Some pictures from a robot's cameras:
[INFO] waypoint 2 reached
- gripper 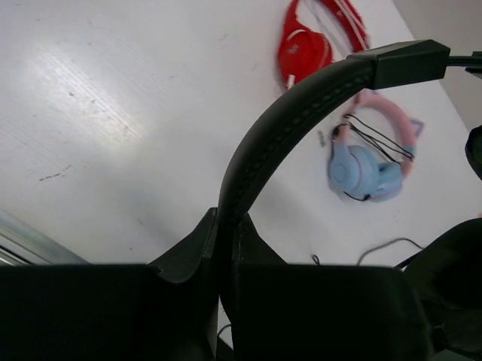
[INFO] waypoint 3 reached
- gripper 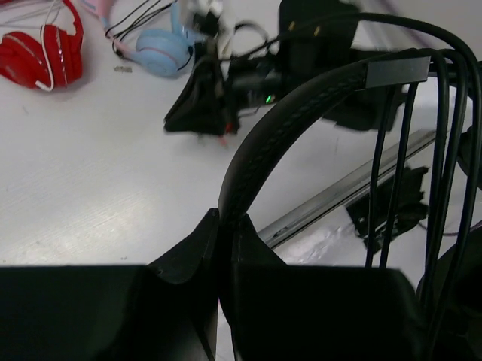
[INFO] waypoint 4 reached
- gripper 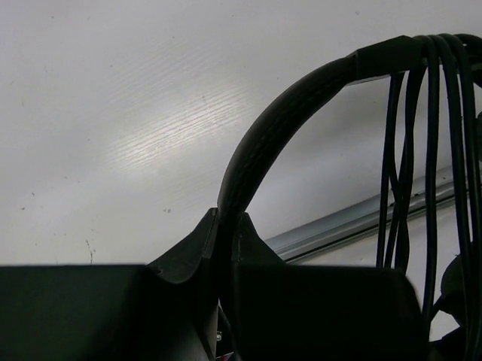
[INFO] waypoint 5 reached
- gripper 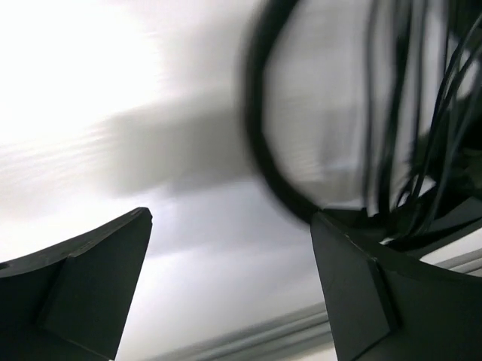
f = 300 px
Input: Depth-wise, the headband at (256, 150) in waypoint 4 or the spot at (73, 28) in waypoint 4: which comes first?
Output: The headband at (256, 150) in waypoint 4
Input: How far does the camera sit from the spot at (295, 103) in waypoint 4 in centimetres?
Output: 11.0 cm
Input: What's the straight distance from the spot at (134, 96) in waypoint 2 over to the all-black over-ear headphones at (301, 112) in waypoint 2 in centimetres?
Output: 36.3 cm
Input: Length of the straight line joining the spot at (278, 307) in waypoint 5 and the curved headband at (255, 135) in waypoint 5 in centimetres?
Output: 13.7 cm
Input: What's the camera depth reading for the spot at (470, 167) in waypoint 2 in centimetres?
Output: 72.0 cm
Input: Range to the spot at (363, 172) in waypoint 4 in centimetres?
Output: 34.4 cm
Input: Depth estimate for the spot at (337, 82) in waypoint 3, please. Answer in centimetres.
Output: 10.6 cm
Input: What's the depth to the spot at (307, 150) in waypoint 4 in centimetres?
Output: 34.2 cm
